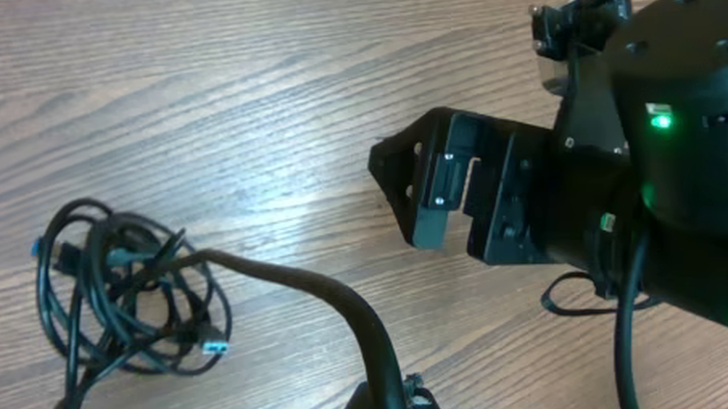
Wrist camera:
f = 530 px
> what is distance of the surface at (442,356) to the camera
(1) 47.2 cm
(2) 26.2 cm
(1) 47.2 cm
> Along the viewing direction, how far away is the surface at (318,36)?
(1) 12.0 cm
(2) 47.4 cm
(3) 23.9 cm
(2) 47.4 cm
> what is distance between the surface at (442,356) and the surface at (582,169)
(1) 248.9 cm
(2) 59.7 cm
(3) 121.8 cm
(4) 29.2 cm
(4) 29.2 cm
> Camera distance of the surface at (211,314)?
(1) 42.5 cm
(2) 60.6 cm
(1) 42.5 cm
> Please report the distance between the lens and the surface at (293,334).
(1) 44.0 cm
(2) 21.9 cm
(1) 44.0 cm
